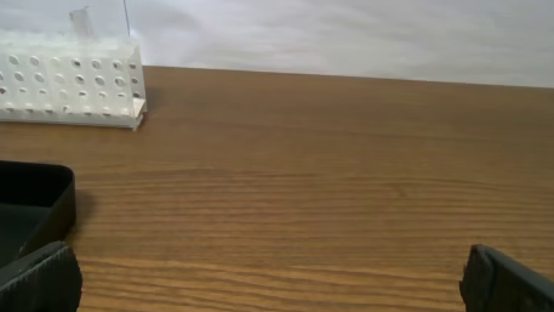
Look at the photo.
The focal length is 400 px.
If the gripper moves 8 inches in the direction it points, is it still short of the rack at (53, 79), or not? Yes
Must the end effector translate rightward to align with the rack at (53, 79)? No
